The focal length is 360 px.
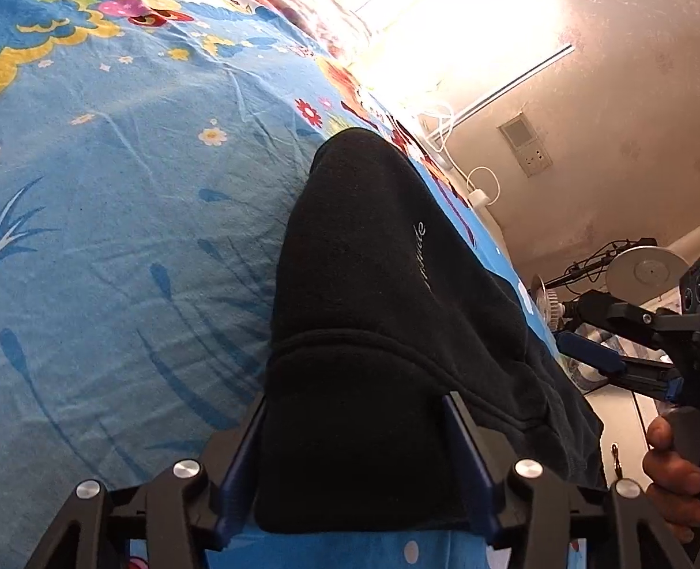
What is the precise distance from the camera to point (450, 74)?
2.480ft

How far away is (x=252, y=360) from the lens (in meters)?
0.129

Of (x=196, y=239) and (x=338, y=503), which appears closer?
(x=338, y=503)

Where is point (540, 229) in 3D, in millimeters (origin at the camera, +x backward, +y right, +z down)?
(-960, 575, -176)

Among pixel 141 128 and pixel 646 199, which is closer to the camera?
pixel 141 128

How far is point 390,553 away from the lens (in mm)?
122

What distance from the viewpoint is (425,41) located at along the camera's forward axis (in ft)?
2.343

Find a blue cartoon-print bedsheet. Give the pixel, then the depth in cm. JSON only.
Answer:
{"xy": [73, 257], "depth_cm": 9.2}

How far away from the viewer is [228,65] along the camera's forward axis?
0.230m

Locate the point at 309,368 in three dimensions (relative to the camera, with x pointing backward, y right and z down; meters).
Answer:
(-0.105, -0.012, 0.025)

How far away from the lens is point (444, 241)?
218 millimetres

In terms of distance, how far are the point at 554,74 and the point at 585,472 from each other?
0.889 m

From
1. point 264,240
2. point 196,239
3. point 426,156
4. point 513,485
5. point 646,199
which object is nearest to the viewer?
point 513,485

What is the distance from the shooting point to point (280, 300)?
123 mm

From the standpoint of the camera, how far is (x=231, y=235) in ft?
0.494

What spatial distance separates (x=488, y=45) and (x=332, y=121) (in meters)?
0.684

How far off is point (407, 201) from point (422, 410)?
0.417 ft

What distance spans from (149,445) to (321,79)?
1.281ft
